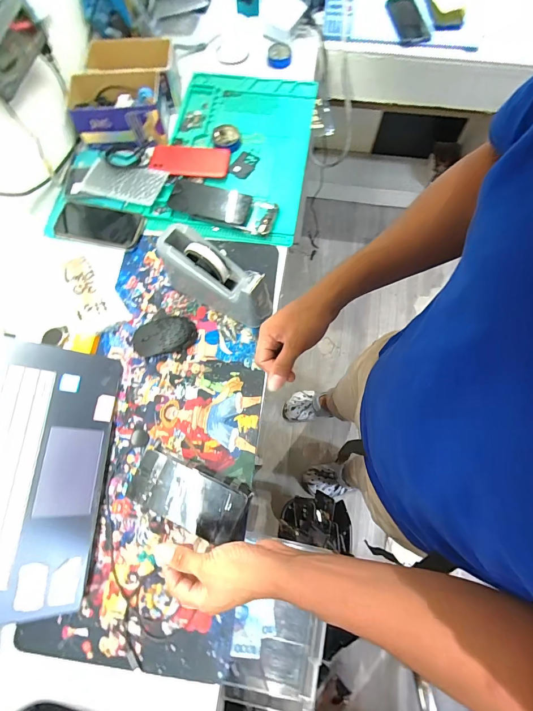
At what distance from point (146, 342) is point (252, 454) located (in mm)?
261

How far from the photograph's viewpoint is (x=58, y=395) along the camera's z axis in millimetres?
515

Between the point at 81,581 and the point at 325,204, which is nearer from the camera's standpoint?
the point at 81,581

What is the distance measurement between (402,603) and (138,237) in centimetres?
70.3

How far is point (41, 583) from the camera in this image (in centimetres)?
45.0

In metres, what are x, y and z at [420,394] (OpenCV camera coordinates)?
(0.123, 0.032, 0.277)

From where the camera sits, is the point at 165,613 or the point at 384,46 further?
the point at 384,46

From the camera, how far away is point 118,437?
0.559 metres

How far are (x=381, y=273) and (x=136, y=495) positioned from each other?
1.447ft

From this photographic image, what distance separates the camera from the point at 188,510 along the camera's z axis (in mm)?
468

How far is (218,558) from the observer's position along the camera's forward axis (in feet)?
1.171

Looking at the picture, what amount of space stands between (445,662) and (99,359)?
0.562 m

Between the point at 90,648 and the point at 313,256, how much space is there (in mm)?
1445

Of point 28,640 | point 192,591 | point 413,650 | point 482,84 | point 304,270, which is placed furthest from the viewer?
point 304,270

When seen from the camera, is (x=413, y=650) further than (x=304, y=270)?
No

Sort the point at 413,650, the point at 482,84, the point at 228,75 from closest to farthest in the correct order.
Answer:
the point at 413,650 < the point at 228,75 < the point at 482,84

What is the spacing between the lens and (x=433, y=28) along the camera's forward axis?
0.836 m

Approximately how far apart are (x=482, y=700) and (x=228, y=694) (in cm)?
50.4

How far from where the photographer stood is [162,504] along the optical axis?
471 mm

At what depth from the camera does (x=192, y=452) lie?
54.8 centimetres

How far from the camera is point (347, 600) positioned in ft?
1.043

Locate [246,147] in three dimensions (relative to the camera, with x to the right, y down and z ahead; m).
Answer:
(-0.043, -0.456, 0.755)

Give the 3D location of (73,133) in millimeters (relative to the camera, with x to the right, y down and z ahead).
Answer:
(-412, -472, 734)
